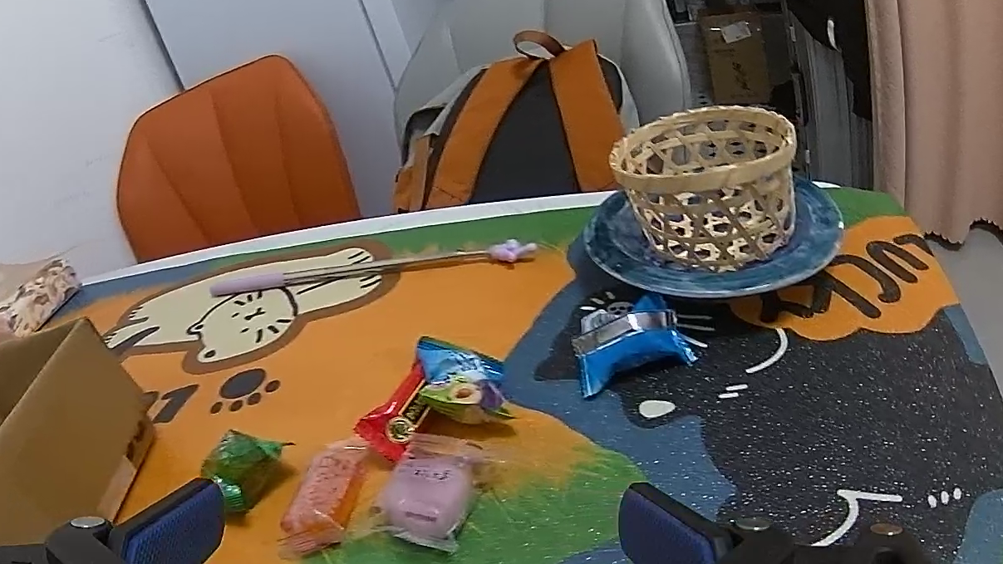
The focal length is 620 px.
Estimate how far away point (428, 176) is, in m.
0.800
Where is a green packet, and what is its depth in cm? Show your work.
Position in the image: (245, 466)
Opposite edges: (216, 445), (267, 489)
Span in the image = √((267 - 216)² + (489 - 445)²) = 67 px
Actual span ≈ 3.6 cm
Depth = focal length × actual span / span in the image = 620 × 3.6 / 67 = 33.3 cm
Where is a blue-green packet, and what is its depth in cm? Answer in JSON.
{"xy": [459, 383], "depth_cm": 29.9}
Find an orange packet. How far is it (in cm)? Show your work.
Position in the image: (326, 495)
Opposite edges: (298, 487), (352, 509)
Span in the image = √((352 - 298)² + (509 - 487)²) = 58 px
Actual span ≈ 2.8 cm
Depth = focal length × actual span / span in the image = 620 × 2.8 / 58 = 29.9 cm
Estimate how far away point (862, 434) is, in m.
0.221
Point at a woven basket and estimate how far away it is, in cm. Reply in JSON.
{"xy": [705, 188], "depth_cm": 28.0}
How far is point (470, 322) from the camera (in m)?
0.395
